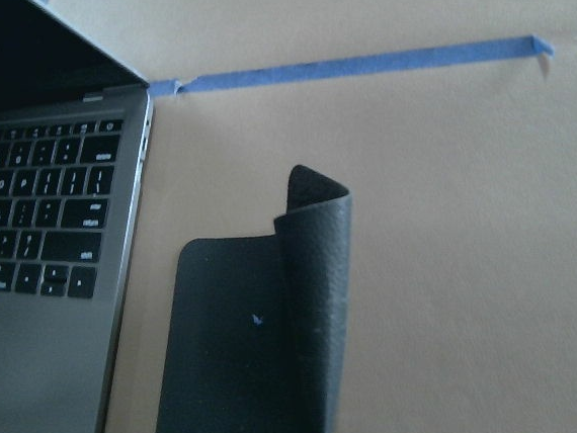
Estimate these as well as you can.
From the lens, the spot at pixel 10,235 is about 27.2 cm away.
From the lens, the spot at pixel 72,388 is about 23.3 cm away.
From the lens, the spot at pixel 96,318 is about 23.7 cm away.
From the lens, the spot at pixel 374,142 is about 21.7 cm away.
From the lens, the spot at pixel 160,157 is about 25.8 cm away.
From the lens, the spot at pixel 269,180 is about 23.0 cm away.
